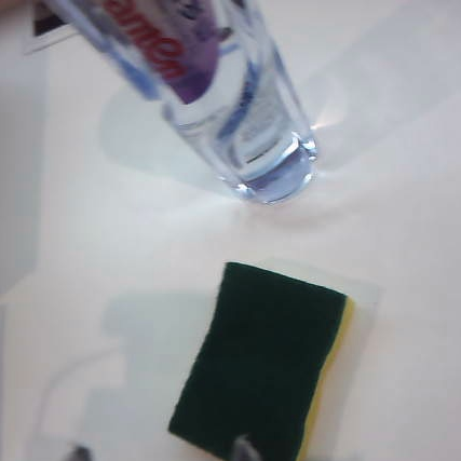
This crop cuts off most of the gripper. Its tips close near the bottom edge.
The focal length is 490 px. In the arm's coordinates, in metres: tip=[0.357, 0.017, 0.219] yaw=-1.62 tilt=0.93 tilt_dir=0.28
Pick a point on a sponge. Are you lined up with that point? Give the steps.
Sponge: pixel (263, 358)
Where the gripper would land if it went straight down: (337, 432)
Offset right in the image: about -0.031 m
Offset up in the image: about 0.036 m
Image right, in the arm's axes = (cos(yaw), sin(yaw)) = (cos(-1.62), sin(-1.62)) = (-0.049, -0.999)
Image up, in the arm's axes = (-sin(yaw), cos(yaw)) = (0.999, -0.049)
Move = offset right * image right + offset up * image up = -0.031 * (-0.049, -0.999) + 0.036 * (0.999, -0.049) = (0.037, 0.029) m
Goal = tip + move = (0.357, 0.017) + (0.037, 0.029) = (0.394, 0.046) m
Distance to move = sqrt(0.037^2 + 0.029^2) = 0.047 m
Lined up (within 0.02 m)? 0.047 >= 0.02, so no
